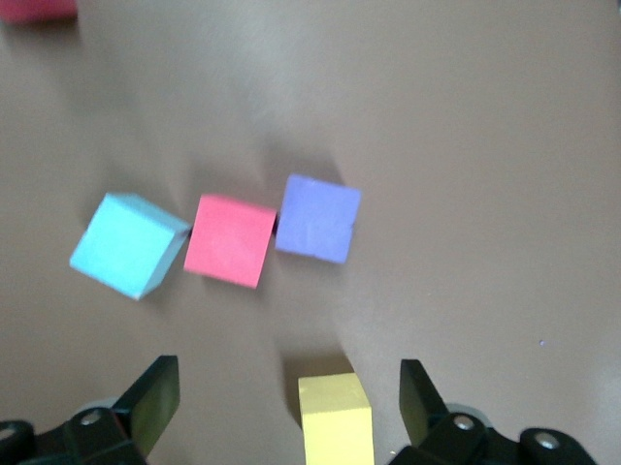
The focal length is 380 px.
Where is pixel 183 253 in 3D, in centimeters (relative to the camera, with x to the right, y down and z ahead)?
(-12.1, 1.6, 35.0)

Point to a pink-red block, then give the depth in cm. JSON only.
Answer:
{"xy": [230, 239], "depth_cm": 29.3}

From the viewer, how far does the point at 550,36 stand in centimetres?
35.8

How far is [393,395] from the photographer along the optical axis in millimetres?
385

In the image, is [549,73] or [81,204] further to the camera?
[549,73]

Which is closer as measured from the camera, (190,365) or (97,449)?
(97,449)

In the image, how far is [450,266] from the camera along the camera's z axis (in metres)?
0.375

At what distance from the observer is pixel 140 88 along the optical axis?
0.331 meters

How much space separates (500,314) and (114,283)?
363mm

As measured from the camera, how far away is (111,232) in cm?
28.5

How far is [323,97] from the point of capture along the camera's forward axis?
1.134 ft

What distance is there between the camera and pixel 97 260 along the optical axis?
0.287 metres

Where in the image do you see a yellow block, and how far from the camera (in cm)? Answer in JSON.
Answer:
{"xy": [337, 421], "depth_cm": 31.2}

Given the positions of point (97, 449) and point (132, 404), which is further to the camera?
point (132, 404)

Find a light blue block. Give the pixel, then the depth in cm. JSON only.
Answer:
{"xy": [127, 245], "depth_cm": 28.8}

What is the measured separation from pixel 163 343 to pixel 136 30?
285mm

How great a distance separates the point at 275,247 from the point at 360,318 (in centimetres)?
11.0

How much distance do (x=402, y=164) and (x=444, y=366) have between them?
0.212 meters

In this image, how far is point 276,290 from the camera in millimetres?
362

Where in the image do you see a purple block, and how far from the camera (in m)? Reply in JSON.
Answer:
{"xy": [319, 218], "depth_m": 0.299}

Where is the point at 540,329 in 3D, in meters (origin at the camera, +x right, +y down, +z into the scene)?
(0.239, 0.098, 0.391)
